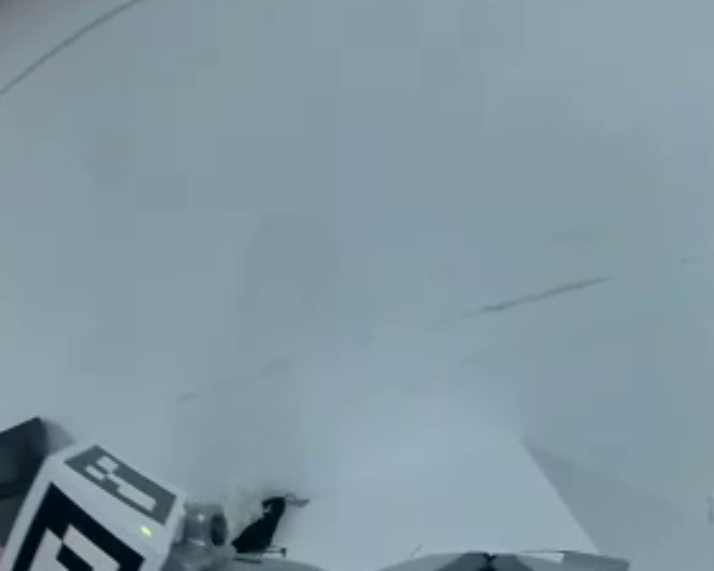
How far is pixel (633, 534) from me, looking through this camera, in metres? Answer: 0.661 m
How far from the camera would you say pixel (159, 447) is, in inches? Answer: 36.2 in
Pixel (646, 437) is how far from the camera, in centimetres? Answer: 68.1 cm
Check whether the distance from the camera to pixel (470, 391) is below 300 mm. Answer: No
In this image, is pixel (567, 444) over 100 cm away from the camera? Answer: No
